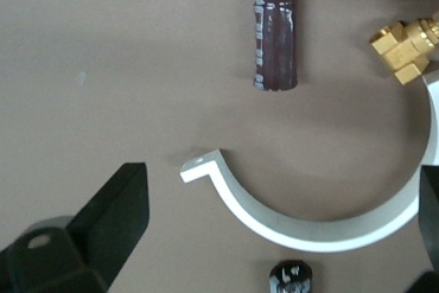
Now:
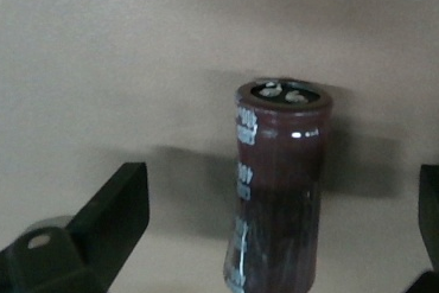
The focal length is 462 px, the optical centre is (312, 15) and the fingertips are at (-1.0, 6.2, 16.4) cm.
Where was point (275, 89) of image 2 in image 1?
out of view
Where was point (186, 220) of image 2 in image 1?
[231, 67]
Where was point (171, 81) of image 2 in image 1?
out of view
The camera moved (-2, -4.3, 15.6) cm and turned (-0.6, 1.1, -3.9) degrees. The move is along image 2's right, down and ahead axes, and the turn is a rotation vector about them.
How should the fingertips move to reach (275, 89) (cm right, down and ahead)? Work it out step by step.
In image 1: out of view, so can't triangulate
Depth by eye ≈ 14.4 cm
Right of the camera = (x − centre x) × depth ÷ focal length = (275 − 312) × 14.4 ÷ 462 = -1.2 cm
Down from the camera = (y − centre y) × depth ÷ focal length = (89 − 15) × 14.4 ÷ 462 = 2.3 cm
From the fingertips = (right, down, depth) − fingertips = (-1.2, 2.3, 14.4) − (-1.0, 6.2, 16.4) = (-0.2, -3.9, -2.0) cm
Between the fingers? no
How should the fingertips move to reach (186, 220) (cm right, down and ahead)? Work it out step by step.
In image 1: (231, 67)
Lens distortion: small
Corrected for the turn = (231, 67) rotated by (0.6, -1.1, 3.9) degrees = (219, 56)
Disparity in y = 56 − 220 = -164 px
Pixels from centre = 56 − 15 = 41 px
Depth = (focal length × move down − pixels from centre × move ahead) ÷ disparity = (462 × (-4.3) − 41 × 15.6) ÷ (-164) = (-1986.6 − 639.6) ÷ (-164) = -2626.2 ÷ (-164) = 16.0 cm
Right of the camera = (x − centre x) × depth ÷ focal length = (186 − 312) × 16.0 ÷ 462 = -4.4 cm
Down from the camera = (y − centre y) × depth ÷ focal length = (220 − 15) × 16.0 ÷ 462 = 7.1 cm
From the fingertips = (right, down, depth) − fingertips = (-4.4, 7.1, 16.0) − (-1.0, 6.2, 16.4) = (-3.4, 0.9, -0.4) cm
Between the fingers? maybe
